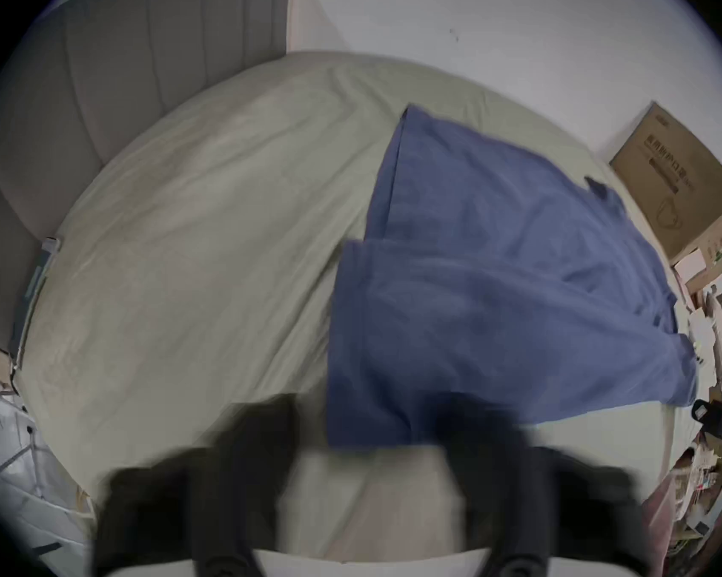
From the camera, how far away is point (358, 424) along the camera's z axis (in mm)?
111

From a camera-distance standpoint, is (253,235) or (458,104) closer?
(253,235)

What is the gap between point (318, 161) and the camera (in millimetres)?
209

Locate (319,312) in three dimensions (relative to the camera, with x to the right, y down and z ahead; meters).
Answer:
(-0.024, 0.014, 0.140)

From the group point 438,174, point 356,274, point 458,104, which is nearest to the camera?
point 356,274

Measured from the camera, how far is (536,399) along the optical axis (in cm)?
12.6

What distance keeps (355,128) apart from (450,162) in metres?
0.119

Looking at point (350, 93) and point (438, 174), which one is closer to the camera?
point (438, 174)

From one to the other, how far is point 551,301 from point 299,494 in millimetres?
226

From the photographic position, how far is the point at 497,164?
0.262 meters

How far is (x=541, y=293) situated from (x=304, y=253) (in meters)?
0.189

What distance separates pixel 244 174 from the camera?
0.193 metres

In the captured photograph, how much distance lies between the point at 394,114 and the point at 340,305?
0.302m

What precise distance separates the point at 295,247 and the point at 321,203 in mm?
47

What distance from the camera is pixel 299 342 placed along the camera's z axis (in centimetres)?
13.0

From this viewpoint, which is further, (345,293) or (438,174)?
(438,174)

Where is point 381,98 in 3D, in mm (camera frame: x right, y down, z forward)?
(31, -316, 320)

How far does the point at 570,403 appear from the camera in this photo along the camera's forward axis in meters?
0.123

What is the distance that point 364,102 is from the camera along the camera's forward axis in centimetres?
30.0

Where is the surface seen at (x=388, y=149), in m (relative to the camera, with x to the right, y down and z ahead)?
(0.029, -0.151, 0.233)

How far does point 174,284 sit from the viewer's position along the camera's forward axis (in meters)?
0.137

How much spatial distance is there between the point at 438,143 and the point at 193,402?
0.346 m

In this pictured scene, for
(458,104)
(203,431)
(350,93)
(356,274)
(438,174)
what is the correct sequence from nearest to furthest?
1. (203,431)
2. (356,274)
3. (438,174)
4. (350,93)
5. (458,104)
